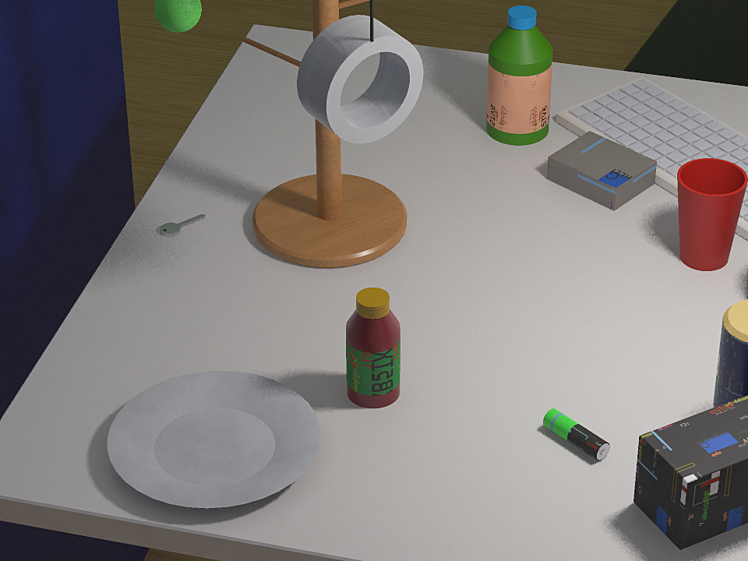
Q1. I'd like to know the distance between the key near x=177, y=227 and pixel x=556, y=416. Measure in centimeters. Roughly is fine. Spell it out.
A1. Forty-nine centimetres.

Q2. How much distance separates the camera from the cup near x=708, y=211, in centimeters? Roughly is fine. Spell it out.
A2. Two hundred five centimetres.

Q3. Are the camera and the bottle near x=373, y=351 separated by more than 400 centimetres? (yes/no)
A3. No.

